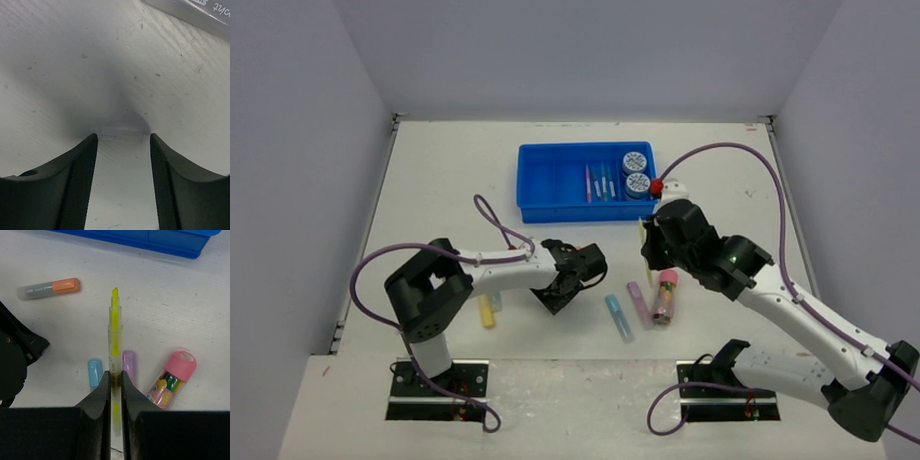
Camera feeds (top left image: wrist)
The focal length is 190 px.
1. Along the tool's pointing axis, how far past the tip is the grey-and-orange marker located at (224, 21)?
0.029 m
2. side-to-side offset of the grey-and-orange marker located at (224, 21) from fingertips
right 0.061 m
